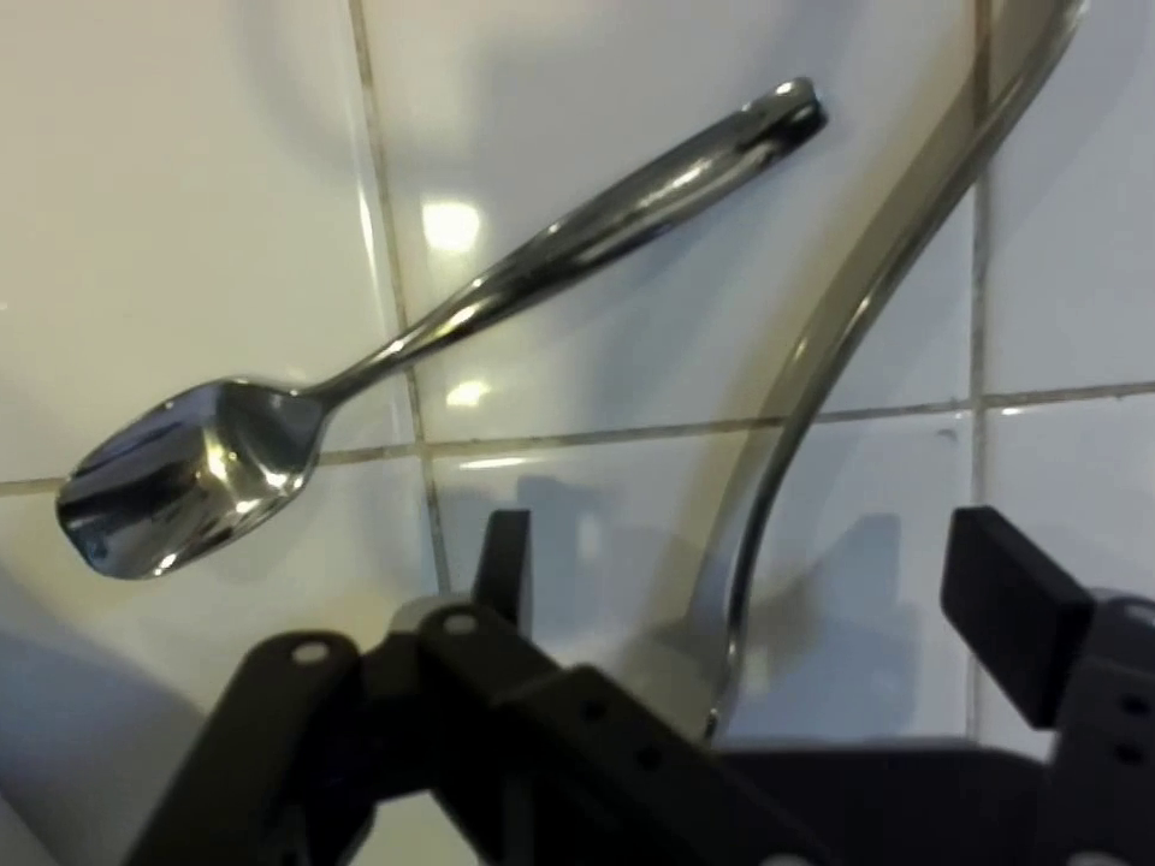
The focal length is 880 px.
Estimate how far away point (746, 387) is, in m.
0.181
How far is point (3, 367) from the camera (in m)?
0.180
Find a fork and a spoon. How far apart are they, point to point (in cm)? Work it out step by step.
Fork: pixel (830, 367), depth ≈ 17.7 cm
Spoon: pixel (550, 255), depth ≈ 17.2 cm
Gap across the image ≈ 6.0 cm
Depth gap = 17.7 - 17.2 = 0.5 cm
Total distance = sqrt(gap across the image^2 + depth gap^2) = sqrt(6.0^2 + 0.5^2) = 6.0 cm
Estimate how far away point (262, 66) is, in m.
0.165
